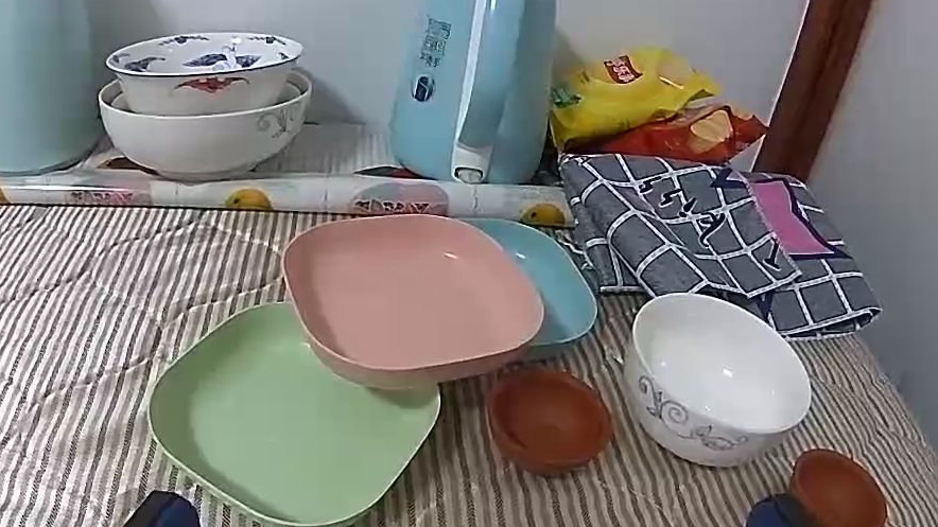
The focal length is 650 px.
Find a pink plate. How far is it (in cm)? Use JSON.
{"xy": [399, 299], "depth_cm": 40.4}
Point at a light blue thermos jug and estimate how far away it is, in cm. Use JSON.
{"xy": [34, 80], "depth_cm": 45.2}
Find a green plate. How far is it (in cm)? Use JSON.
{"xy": [293, 443], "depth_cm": 34.2}
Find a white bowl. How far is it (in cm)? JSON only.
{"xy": [717, 386], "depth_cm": 41.6}
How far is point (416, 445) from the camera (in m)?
0.33
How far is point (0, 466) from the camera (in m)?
0.29
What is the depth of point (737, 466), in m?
0.39
